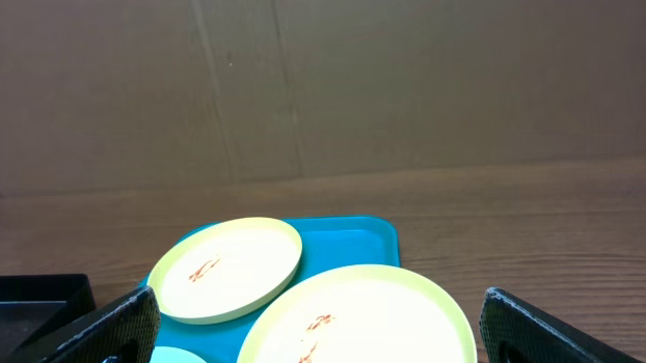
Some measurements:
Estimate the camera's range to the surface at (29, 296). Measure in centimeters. 41.0 cm
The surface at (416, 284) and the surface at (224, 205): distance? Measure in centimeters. 39.5 cm
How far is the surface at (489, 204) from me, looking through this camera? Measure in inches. 18.7 in
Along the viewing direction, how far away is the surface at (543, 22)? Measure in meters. 0.495 m
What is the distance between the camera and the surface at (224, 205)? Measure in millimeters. 601 mm
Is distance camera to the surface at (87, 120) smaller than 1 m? yes
